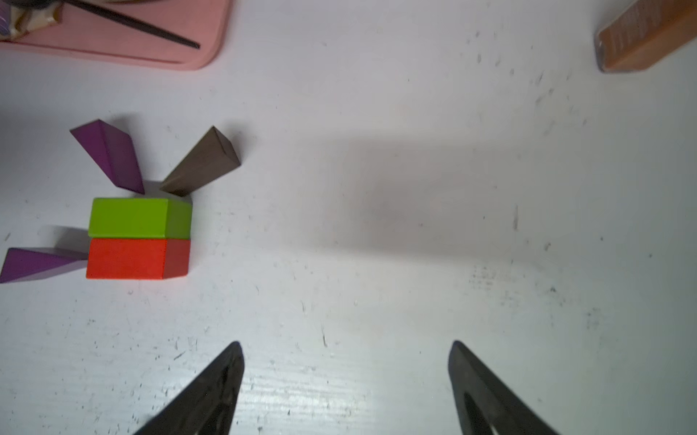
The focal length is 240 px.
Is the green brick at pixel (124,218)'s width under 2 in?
yes
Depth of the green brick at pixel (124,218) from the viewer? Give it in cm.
19.0
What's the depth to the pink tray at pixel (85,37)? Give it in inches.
9.5
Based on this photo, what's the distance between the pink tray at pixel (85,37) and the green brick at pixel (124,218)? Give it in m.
0.196
